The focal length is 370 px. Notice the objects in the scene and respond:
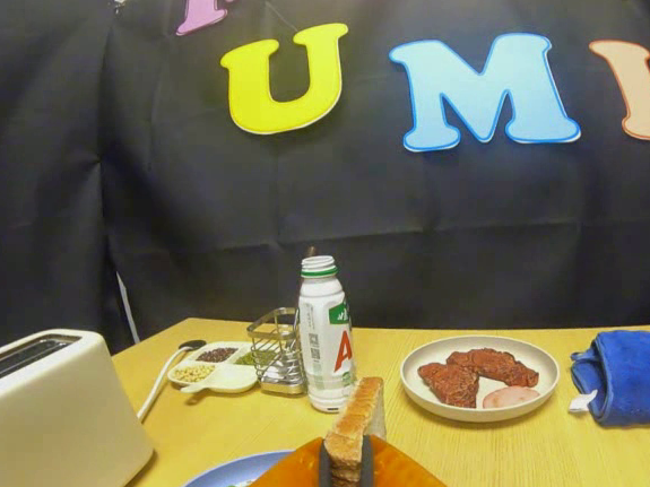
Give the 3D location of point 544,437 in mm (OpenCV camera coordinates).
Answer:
(233, 227, 288)

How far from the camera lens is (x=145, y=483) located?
27.4 cm

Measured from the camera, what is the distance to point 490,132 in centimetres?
65.5

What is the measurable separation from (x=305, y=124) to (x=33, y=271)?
0.820m

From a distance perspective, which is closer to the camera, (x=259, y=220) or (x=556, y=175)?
(x=556, y=175)

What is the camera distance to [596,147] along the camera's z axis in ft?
1.896

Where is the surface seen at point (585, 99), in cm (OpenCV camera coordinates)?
(52.3, -37.1, 57.3)

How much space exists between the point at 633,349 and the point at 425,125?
1.928ft

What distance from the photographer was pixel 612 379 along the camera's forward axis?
289 millimetres

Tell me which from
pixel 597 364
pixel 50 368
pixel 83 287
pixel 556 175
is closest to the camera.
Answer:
pixel 50 368

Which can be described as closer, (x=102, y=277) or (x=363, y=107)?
(x=363, y=107)

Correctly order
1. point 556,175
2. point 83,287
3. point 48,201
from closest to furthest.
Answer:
point 556,175 → point 48,201 → point 83,287

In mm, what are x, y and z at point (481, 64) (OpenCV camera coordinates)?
(314, -447, 646)

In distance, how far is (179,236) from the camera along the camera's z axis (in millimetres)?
912

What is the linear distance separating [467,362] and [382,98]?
605mm

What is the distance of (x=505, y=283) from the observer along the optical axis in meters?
0.664

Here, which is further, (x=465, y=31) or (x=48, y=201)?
(x=48, y=201)

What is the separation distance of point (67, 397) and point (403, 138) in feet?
2.376

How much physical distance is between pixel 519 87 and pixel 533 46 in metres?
0.139

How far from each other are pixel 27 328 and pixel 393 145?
102.9 centimetres

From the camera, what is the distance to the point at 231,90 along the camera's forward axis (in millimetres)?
845

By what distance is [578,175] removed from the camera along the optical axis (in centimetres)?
59.8

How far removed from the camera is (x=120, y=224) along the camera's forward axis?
99.2 centimetres
